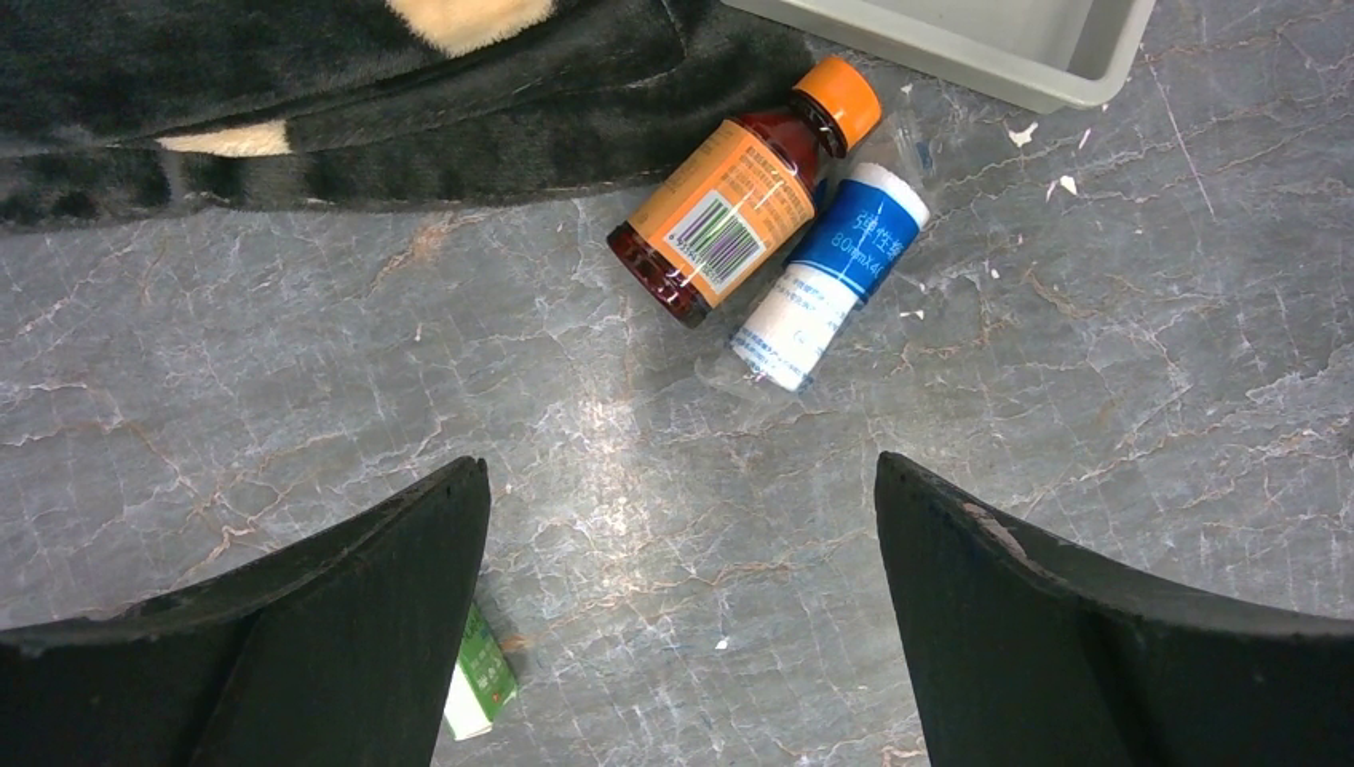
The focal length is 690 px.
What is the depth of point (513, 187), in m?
0.263
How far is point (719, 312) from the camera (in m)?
0.268
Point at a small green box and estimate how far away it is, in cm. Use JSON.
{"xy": [481, 694], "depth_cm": 25.4}
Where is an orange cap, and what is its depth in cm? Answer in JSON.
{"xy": [834, 83], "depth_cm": 22.4}
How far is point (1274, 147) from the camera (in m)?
0.250
